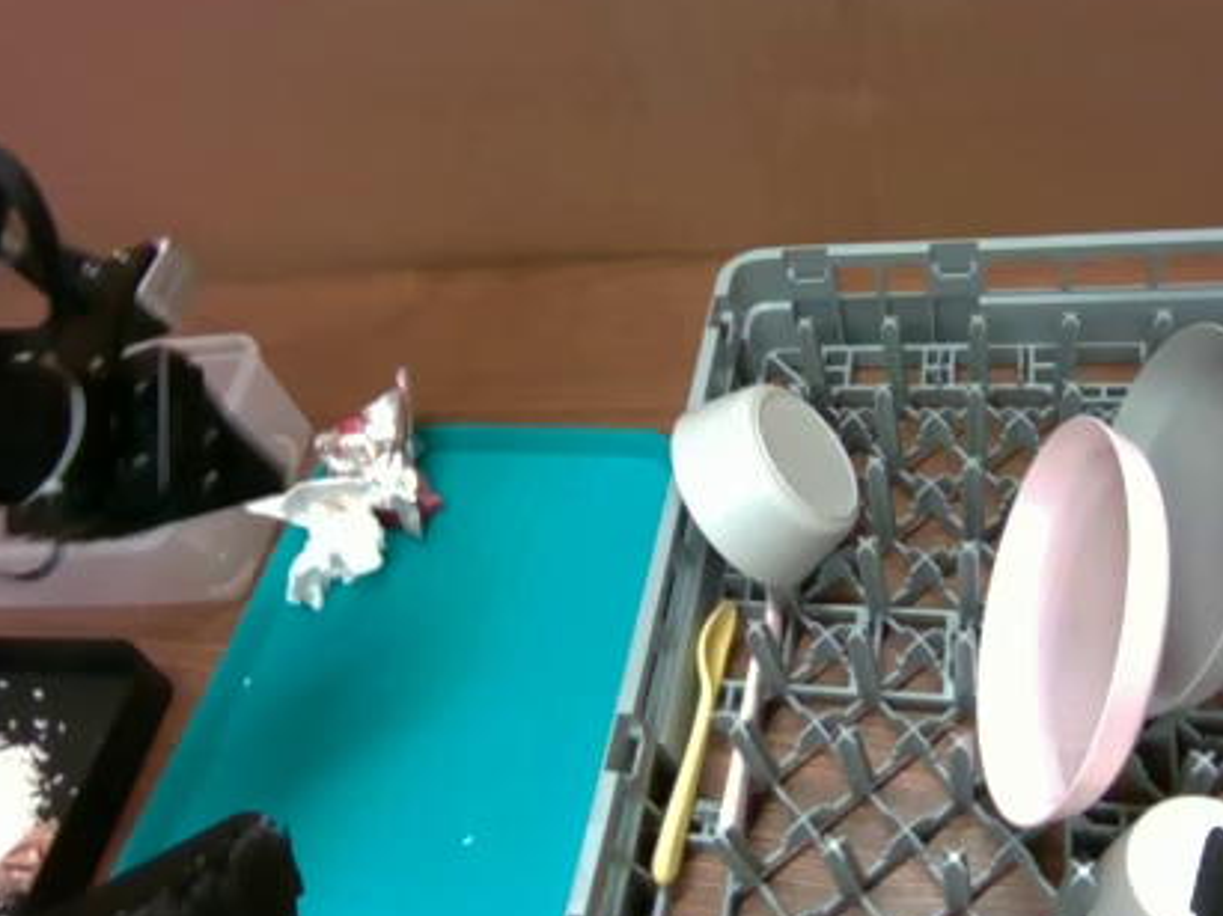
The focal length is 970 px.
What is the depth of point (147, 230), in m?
0.931
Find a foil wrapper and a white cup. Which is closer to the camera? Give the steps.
Foil wrapper: at (373, 498), depth: about 67.2 cm
White cup: at (763, 468), depth: about 50.0 cm
Compare the depths: 50.0 < 67.2
Answer: white cup
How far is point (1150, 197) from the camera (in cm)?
67.8
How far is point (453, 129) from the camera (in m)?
0.756
